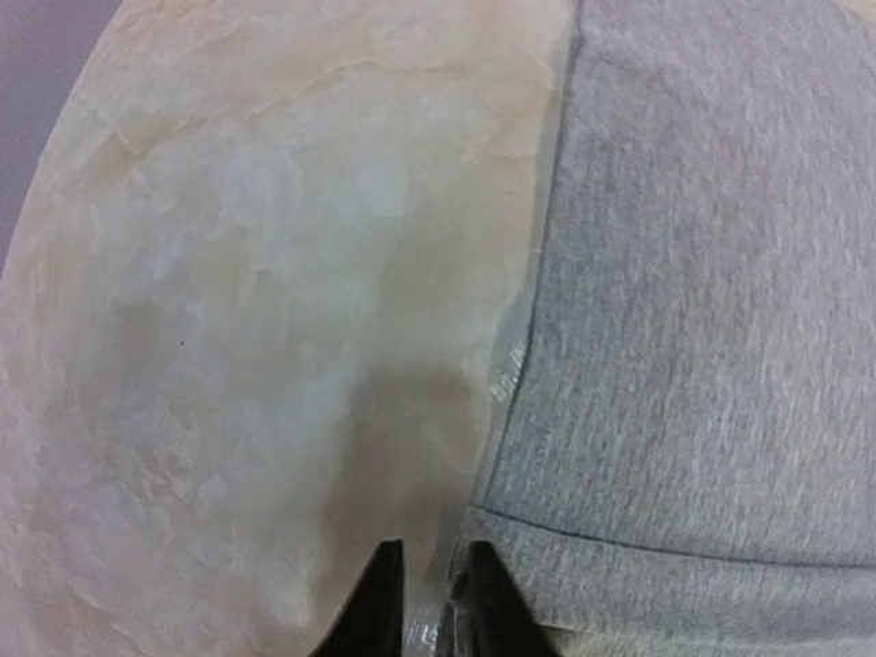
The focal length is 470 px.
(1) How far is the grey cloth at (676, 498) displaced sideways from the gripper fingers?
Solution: 0.071 m right
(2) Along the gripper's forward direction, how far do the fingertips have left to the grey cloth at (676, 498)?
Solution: 0.023 m
